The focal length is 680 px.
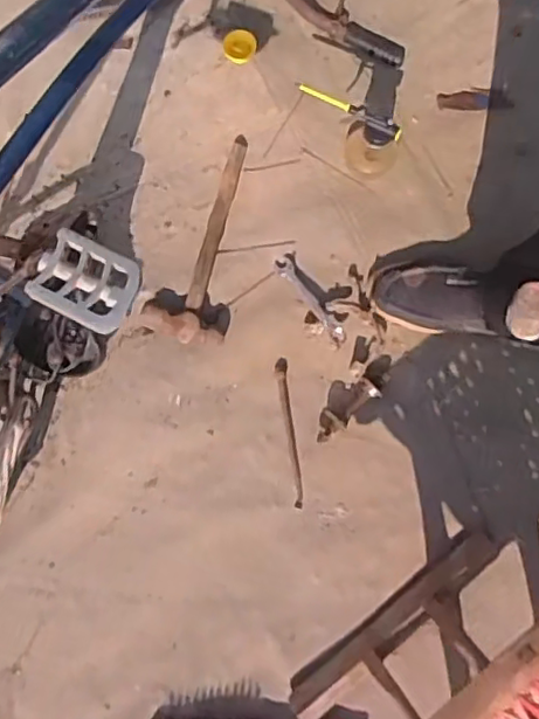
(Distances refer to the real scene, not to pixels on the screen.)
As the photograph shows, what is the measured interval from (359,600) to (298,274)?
43.0cm

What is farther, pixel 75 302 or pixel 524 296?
pixel 75 302

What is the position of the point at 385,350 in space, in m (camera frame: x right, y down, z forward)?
(0.157, -0.028, 1.028)

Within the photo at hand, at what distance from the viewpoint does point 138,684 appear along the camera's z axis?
985 mm

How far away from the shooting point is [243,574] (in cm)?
101.5

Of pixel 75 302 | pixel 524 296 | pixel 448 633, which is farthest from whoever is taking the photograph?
pixel 448 633

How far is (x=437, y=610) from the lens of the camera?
3.187ft

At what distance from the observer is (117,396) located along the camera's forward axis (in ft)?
3.305

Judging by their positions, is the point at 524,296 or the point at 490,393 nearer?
the point at 524,296

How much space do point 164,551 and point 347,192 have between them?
0.572m

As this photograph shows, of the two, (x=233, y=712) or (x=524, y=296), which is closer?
(x=524, y=296)

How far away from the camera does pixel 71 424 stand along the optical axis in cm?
100.5

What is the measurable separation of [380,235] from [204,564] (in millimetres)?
521

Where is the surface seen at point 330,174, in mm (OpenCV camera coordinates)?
(92, -292, 1041)

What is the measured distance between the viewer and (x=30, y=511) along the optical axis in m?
0.987

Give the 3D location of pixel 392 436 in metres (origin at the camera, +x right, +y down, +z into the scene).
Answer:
(0.160, 0.088, 1.028)

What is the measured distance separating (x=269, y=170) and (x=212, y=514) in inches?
19.80

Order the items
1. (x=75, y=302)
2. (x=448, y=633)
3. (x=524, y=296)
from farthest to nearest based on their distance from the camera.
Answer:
(x=448, y=633) > (x=75, y=302) > (x=524, y=296)

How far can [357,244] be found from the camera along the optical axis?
1.044 m

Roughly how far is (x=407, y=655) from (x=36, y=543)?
49.2 cm

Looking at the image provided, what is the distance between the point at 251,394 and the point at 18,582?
39.5 cm

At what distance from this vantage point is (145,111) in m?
1.053

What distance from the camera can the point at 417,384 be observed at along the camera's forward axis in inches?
40.45
